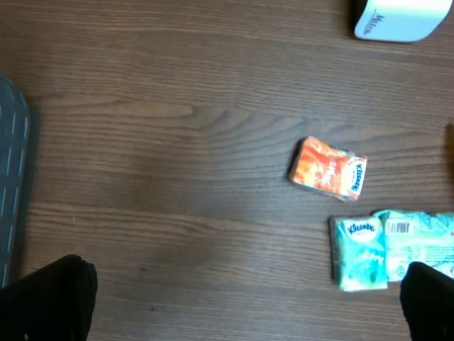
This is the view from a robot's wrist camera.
Does the teal packet near <356, 233> measure less than 70 millimetres from side to side? (yes/no) -> Yes.
If you stretched a string from the white scanner near <402, 3> straight to the teal packet near <356, 233>, how long would it be? -> 242 millimetres.
Estimate depth: the teal packet near <356, 233>. -> 346 millimetres.
